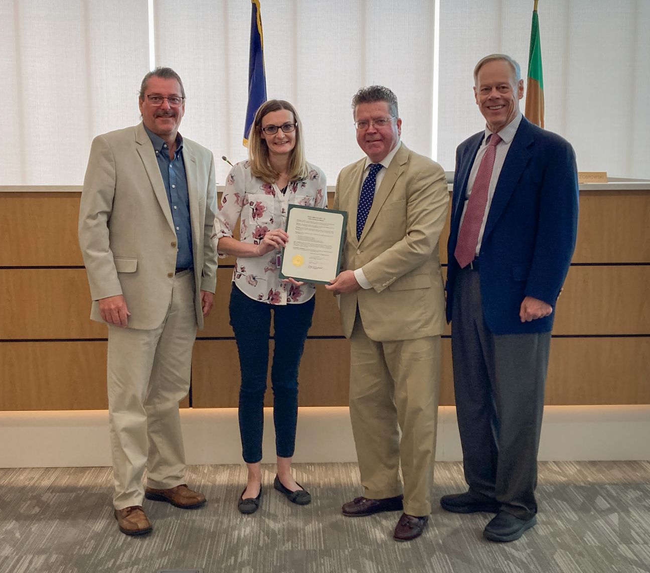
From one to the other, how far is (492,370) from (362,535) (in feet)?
2.69

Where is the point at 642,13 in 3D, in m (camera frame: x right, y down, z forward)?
(3.02, -2.60, 5.55)

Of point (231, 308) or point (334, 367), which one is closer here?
point (231, 308)

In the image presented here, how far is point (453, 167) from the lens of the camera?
5.75 m

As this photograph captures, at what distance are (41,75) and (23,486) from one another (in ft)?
13.2

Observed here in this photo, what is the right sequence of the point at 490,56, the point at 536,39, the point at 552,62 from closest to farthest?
the point at 490,56
the point at 536,39
the point at 552,62

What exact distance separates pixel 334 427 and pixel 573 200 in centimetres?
164

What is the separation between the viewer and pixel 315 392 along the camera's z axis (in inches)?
120

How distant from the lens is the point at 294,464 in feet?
9.99

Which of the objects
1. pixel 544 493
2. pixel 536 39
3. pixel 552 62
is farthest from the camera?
pixel 552 62

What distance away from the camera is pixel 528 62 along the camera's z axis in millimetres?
4914

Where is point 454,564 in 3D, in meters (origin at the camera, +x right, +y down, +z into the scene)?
(0.46, 0.98, 2.07)

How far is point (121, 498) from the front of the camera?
2.35 m

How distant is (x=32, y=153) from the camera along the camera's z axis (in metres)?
5.42

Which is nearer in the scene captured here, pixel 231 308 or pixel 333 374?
pixel 231 308

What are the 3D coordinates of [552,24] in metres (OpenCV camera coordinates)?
(2.14, -2.45, 5.46)

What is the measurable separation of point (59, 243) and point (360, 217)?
1571mm

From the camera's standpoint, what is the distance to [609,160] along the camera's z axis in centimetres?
571

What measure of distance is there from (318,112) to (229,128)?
832 millimetres

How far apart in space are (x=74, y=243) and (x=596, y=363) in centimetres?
272

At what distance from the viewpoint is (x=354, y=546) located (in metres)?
2.19

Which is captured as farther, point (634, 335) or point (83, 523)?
point (634, 335)

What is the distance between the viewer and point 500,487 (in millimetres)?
2337
